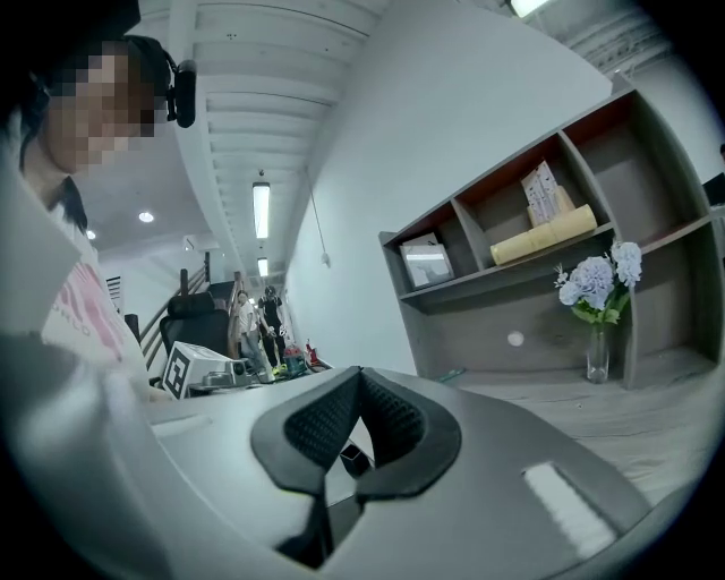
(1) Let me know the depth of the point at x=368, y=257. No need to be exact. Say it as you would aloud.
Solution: one hundred six centimetres
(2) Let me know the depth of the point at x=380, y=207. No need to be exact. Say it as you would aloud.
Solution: eighty-nine centimetres
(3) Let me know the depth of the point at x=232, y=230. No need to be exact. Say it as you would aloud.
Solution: two hundred fifty-two centimetres
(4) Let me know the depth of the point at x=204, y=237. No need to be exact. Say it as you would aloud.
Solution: three hundred thirty-five centimetres
